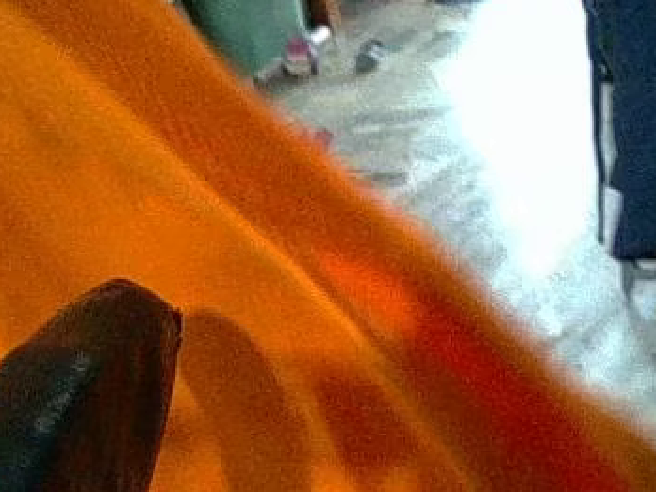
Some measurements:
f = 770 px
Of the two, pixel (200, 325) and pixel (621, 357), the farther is pixel (621, 357).
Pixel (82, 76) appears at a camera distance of 11 centimeters.
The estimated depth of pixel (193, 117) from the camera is 11 centimeters.
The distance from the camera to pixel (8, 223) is 11 centimeters.
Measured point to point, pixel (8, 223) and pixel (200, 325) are 3 centimeters apart.
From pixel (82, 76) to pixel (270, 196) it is 3 centimeters.
